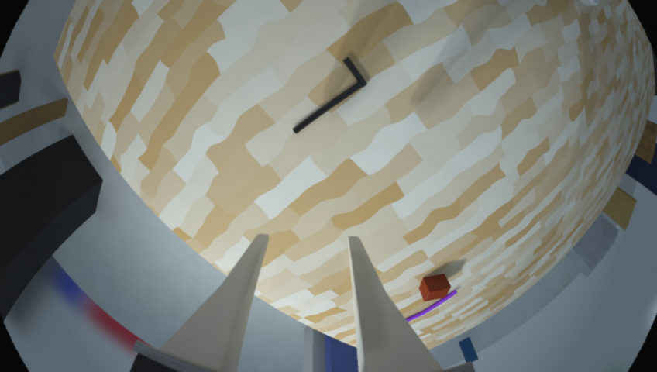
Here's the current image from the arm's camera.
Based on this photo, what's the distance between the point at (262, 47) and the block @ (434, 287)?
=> approx. 28.6 centimetres
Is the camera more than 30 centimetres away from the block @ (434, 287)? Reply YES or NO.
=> NO
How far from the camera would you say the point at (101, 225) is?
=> approx. 94.9 centimetres
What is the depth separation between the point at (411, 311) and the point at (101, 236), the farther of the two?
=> approx. 73.1 centimetres
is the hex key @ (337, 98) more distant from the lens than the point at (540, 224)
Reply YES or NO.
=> NO
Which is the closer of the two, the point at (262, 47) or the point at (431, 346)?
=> the point at (262, 47)
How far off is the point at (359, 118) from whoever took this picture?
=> approx. 15.0 centimetres
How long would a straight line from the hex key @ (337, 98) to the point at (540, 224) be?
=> approx. 33.4 centimetres
